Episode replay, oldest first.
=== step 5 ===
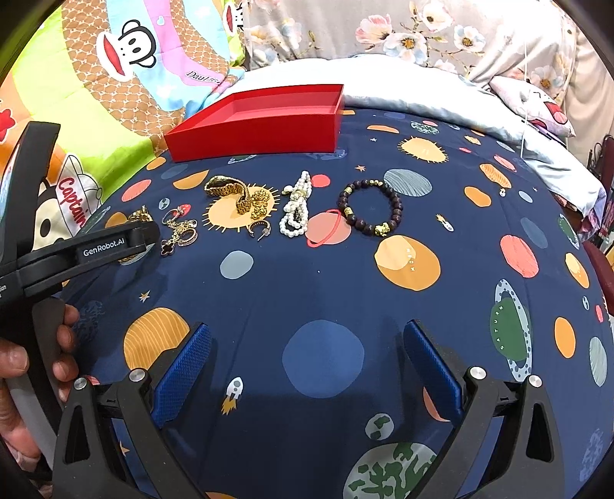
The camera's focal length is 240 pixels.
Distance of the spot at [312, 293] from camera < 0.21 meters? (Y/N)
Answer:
Y
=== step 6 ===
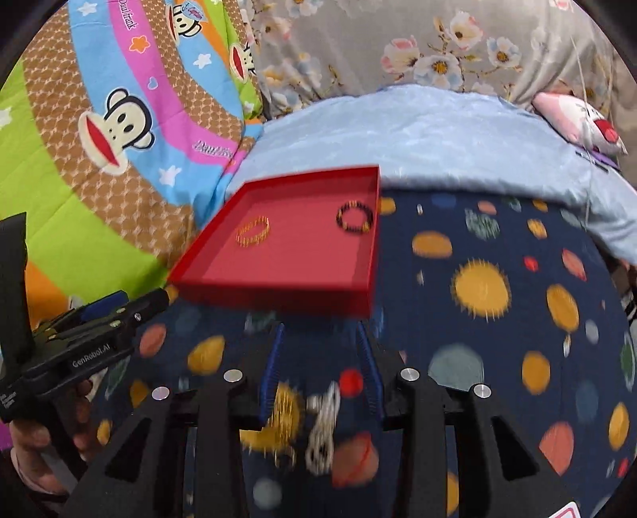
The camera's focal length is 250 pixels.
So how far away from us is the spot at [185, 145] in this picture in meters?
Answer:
approximately 0.486 meters
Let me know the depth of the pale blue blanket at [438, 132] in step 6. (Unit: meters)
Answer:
approximately 0.486 meters
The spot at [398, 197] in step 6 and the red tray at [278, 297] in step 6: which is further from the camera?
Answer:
the spot at [398, 197] in step 6
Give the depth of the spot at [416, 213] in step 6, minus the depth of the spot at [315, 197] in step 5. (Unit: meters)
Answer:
0.119 meters
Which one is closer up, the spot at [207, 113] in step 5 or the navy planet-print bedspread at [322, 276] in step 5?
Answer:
the navy planet-print bedspread at [322, 276] in step 5
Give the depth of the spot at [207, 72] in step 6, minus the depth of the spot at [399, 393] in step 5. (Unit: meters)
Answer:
0.436 meters
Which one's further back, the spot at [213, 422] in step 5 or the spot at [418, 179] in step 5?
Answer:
the spot at [418, 179] in step 5
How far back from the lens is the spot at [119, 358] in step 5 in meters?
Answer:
approximately 0.112 meters
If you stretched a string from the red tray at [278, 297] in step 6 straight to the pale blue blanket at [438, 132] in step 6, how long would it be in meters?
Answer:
approximately 0.552 meters
